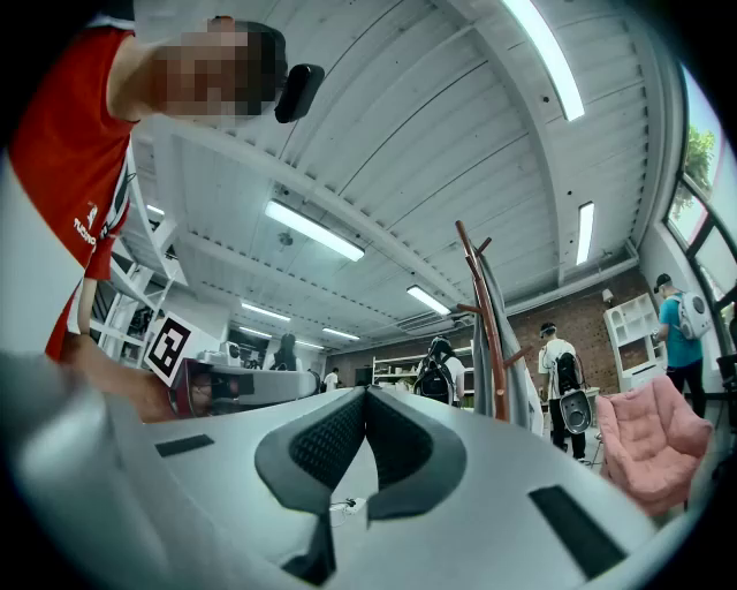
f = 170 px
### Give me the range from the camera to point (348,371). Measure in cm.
456.9 centimeters

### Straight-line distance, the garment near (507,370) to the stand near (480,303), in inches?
8.0 inches

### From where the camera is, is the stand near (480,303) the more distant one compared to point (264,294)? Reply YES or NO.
NO

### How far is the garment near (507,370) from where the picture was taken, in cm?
36.9 centimeters

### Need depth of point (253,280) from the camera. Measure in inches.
123.1 inches

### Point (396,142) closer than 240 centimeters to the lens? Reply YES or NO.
YES

